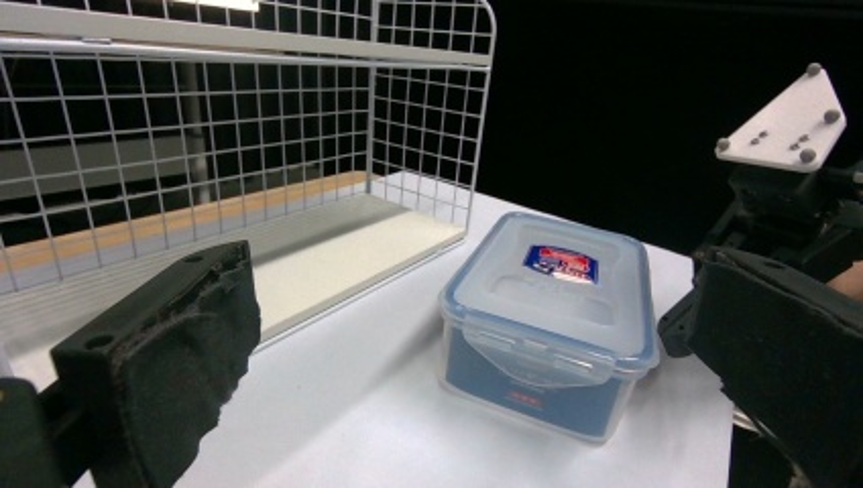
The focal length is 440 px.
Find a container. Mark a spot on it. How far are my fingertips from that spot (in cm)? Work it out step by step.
Where the fingertips would meet: pixel (469, 273), depth ~ 11.4 cm
Container: pixel (550, 306), depth ~ 27.2 cm
Forward = object depth - fingertip depth = 27.2 - 11.4 = 15.8 cm
Right of the fingertips ~ 6.3 cm
Down from the fingertips ~ 3.0 cm
Total distance = sqrt(forward**2 + right**2 + down**2) = sqrt(15.8**2 + 6.3**2 + 3.0**2) = 17.3 cm
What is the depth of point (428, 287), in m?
0.409
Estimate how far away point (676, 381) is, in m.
0.319
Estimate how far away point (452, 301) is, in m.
0.263
